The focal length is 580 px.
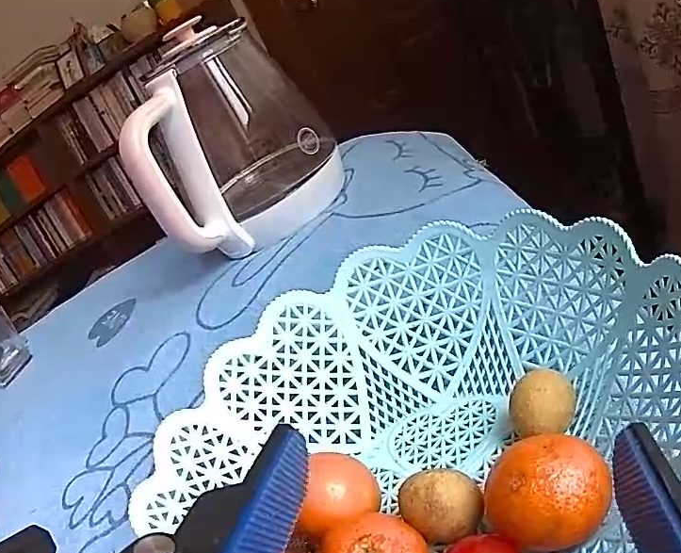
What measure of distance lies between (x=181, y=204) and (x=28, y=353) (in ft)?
0.964

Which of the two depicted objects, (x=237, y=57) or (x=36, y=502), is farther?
(x=237, y=57)

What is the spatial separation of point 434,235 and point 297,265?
0.600 feet

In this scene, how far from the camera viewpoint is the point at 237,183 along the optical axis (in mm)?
482

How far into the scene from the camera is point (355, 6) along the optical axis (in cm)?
185.9

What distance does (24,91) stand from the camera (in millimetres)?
1852

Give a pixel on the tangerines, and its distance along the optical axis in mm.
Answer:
(547, 493), 144 mm

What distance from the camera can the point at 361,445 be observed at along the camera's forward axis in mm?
245

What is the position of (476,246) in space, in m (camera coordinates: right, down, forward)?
(0.059, -0.013, 0.248)

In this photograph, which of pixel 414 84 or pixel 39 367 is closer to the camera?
pixel 39 367

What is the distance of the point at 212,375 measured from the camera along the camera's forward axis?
0.827 ft

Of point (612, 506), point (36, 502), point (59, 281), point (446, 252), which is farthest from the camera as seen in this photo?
point (59, 281)

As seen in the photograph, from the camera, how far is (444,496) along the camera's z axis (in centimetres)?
17.2

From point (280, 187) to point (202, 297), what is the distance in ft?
0.366

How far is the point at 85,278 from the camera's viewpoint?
7.772ft

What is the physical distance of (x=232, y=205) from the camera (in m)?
0.482

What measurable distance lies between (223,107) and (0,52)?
2.115m

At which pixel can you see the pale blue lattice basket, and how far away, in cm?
(425, 321), 26.0 cm

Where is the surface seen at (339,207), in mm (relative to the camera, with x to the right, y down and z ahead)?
(-1, -58, 487)
